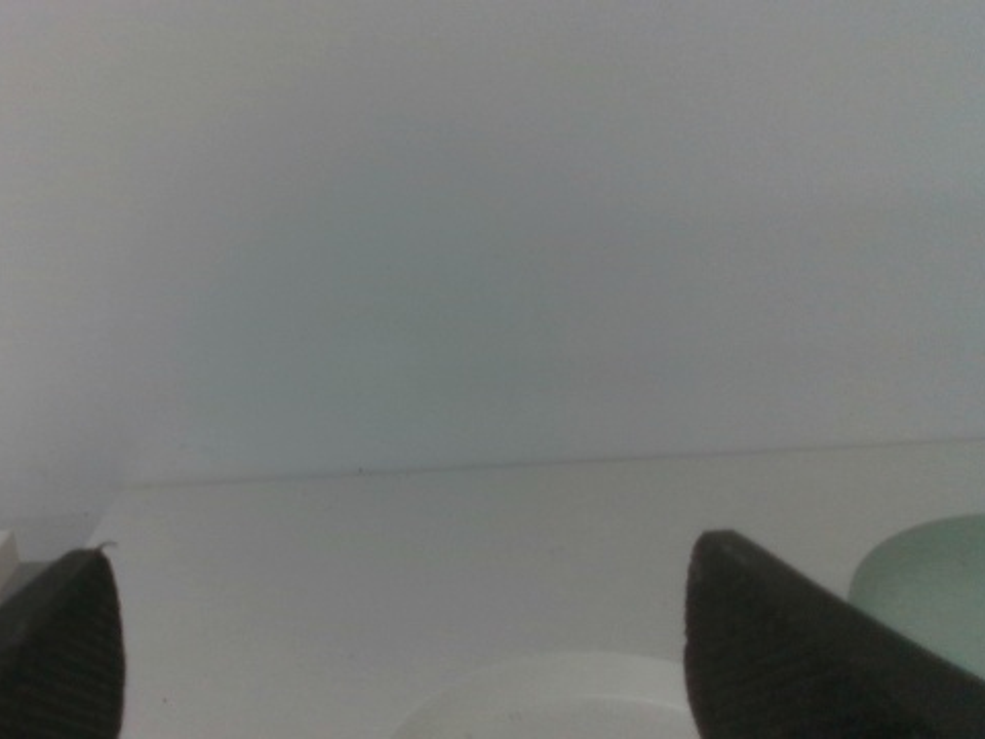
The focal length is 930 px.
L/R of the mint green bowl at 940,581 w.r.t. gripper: right
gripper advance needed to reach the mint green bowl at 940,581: 287 mm
